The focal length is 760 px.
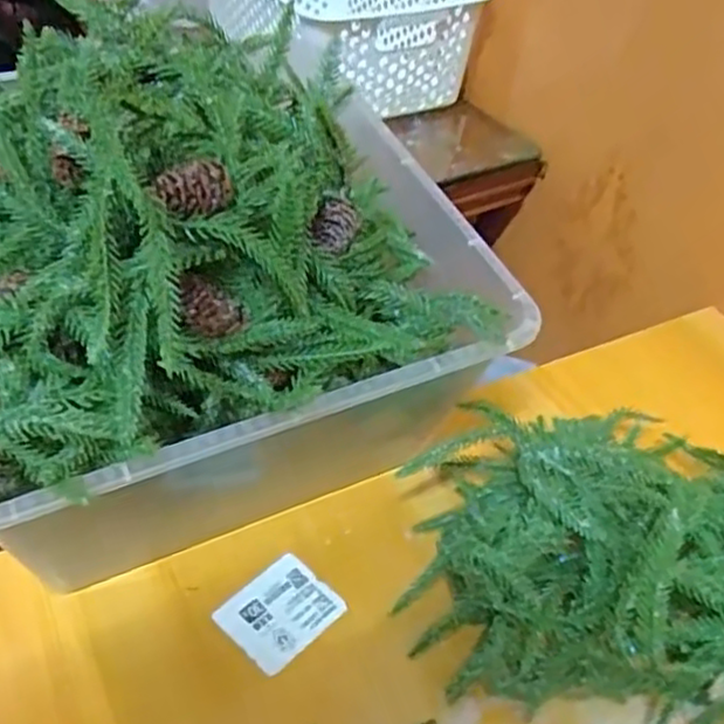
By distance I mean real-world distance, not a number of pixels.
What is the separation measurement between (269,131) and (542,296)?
521mm

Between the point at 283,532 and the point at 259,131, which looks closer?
the point at 259,131

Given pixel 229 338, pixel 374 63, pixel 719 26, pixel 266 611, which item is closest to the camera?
pixel 229 338

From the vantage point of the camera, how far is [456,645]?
404 mm

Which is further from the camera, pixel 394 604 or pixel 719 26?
pixel 719 26

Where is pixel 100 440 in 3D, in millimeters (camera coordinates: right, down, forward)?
(-103, 31, 296)

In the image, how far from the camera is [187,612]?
1.334 feet

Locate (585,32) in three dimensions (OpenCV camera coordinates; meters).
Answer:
(0.212, -0.314, 0.743)

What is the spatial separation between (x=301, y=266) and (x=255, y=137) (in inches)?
2.87

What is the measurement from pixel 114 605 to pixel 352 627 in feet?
0.425

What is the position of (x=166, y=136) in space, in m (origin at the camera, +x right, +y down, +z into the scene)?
(-0.080, -0.092, 0.313)

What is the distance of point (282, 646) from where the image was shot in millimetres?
401

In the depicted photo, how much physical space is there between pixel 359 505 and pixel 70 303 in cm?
23.1

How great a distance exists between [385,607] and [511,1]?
61.8 centimetres

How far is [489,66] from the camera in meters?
0.817

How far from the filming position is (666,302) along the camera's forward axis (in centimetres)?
71.7

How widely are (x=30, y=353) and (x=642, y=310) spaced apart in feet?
1.970

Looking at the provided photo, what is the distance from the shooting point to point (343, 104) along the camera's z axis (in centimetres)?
46.2

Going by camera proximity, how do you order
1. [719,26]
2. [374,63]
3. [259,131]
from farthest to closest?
1. [374,63]
2. [719,26]
3. [259,131]

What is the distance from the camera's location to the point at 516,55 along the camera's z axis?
794mm

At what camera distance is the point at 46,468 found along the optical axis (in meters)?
0.288

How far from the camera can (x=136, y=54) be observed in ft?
1.123

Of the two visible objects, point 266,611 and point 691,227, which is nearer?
point 266,611
